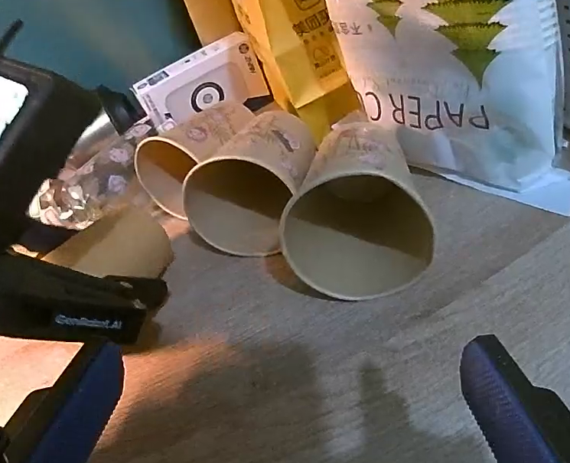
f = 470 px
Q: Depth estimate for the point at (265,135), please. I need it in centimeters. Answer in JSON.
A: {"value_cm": 27.8}
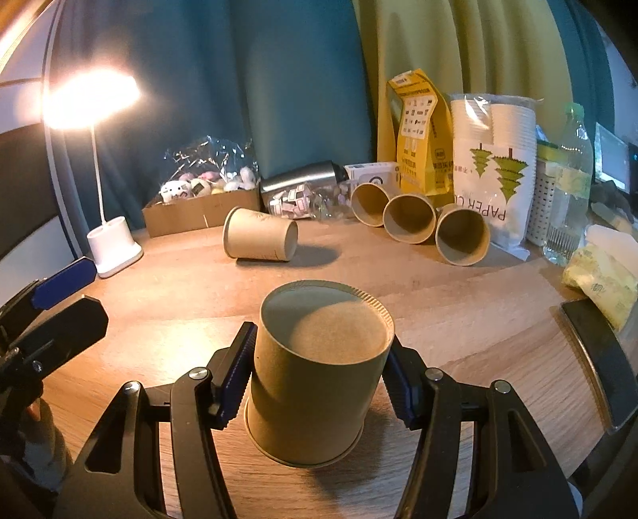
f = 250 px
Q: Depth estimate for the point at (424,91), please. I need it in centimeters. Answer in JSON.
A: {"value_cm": 30.8}
